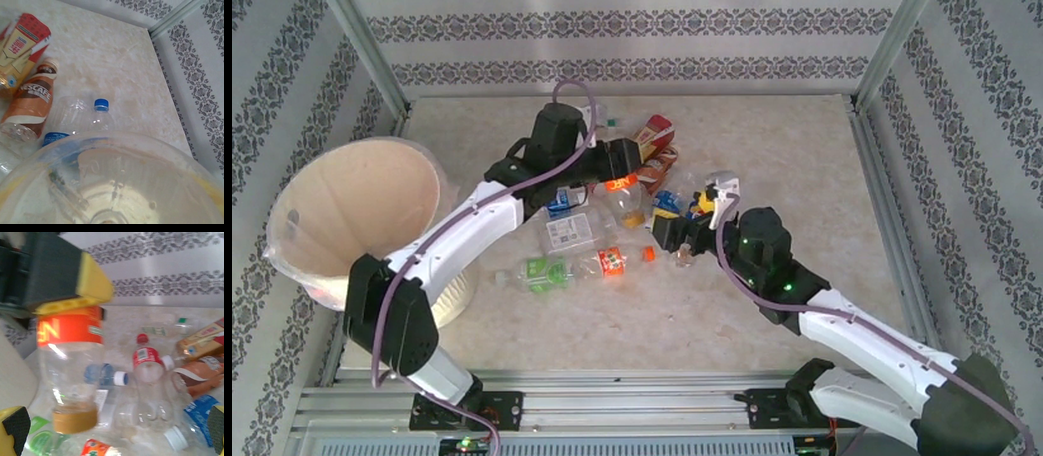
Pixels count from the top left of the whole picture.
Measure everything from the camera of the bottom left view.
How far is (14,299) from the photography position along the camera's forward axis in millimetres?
133

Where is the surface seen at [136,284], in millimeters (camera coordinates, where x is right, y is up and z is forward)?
(87, 212, 653)

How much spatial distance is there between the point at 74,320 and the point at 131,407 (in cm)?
22.0

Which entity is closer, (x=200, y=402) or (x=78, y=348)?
(x=78, y=348)

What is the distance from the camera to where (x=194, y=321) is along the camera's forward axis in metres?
0.434

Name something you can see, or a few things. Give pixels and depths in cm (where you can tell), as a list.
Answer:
- orange-labelled clear bottle (68, 372)
- red-capped bottle (148, 367): 36.0 cm

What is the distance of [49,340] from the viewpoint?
0.152m

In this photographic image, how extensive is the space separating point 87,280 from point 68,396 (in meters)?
0.094

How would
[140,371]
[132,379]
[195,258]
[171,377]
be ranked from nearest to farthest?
1. [171,377]
2. [140,371]
3. [132,379]
4. [195,258]

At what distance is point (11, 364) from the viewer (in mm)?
446

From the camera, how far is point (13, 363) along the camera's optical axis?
45.4 cm

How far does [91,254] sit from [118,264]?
4.78 inches

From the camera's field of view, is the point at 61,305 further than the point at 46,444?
No

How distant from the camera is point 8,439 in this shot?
0.079 meters

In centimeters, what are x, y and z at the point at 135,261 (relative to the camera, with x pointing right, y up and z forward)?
(7.6, 27.0, 59.8)

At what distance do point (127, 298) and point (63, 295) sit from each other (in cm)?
61.5

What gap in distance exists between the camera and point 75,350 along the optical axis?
15.3cm

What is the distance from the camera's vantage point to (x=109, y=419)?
31.3cm
